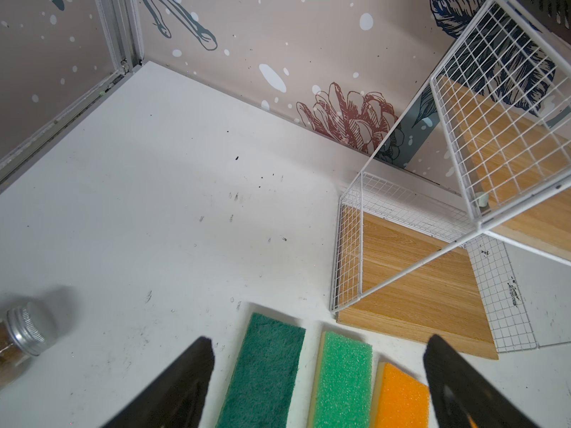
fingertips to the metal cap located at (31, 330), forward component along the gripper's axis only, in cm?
About 7.5 cm.
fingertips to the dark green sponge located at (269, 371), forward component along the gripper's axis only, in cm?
About 9.9 cm.
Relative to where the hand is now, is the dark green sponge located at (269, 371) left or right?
Left.
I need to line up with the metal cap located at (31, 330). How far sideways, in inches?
Left by 9.1 in.
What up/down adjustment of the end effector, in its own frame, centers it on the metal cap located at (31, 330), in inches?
Down by 3.3 in.
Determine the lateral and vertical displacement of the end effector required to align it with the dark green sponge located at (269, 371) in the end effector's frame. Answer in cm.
Left by 5.0 cm and down by 17.8 cm.
